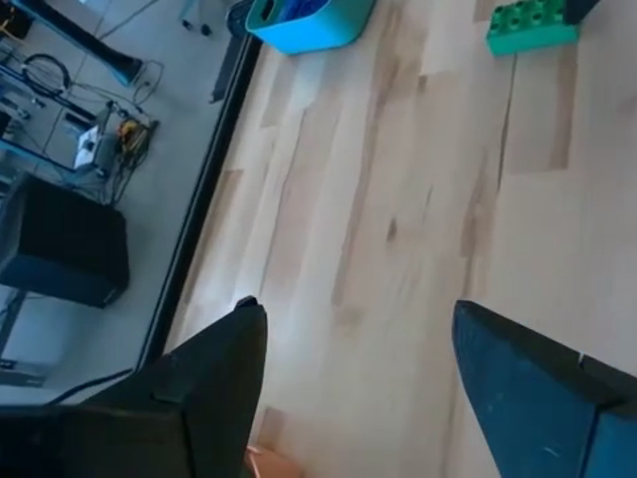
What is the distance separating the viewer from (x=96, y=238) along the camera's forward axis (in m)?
2.525

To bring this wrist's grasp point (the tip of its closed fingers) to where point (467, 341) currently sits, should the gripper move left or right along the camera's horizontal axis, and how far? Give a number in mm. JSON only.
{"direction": "right", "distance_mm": 22}

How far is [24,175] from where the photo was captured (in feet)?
8.255

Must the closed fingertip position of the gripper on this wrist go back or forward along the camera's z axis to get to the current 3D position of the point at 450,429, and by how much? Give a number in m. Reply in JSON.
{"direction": "forward", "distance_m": 0.163}

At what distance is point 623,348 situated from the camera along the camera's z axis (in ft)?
0.760

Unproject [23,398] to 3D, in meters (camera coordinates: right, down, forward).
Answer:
(-1.901, 1.030, 2.745)

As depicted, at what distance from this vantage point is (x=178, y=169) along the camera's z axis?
2494 mm

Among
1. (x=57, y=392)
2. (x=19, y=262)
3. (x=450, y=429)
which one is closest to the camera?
(x=450, y=429)

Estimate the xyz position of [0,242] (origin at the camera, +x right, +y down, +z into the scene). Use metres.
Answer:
(-1.731, 0.018, 2.333)

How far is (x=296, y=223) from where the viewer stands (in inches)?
17.07

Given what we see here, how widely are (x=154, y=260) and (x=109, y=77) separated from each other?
2.239 m

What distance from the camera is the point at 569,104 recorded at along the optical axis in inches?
11.78

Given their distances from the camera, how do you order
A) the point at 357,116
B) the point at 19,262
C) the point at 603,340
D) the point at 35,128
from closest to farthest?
the point at 603,340, the point at 357,116, the point at 19,262, the point at 35,128

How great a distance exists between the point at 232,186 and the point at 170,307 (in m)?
0.163

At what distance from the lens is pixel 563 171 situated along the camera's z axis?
0.937 feet

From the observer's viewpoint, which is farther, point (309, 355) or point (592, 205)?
point (309, 355)

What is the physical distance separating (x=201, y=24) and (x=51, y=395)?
101.69 inches

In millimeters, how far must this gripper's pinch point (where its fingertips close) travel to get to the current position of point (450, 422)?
206

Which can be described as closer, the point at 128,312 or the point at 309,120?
the point at 309,120

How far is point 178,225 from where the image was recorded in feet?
7.472

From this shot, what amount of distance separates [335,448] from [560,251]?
0.690ft

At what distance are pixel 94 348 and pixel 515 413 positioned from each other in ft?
8.889

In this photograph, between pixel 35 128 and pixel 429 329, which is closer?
pixel 429 329

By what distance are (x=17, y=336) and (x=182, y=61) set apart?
232.1 centimetres

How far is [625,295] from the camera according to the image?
0.239m

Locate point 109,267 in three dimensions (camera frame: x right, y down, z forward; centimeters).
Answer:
(-118.6, 16.2, 243.9)

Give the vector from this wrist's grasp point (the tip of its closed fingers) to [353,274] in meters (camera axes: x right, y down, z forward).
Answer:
(0.019, 0.010, 0.256)
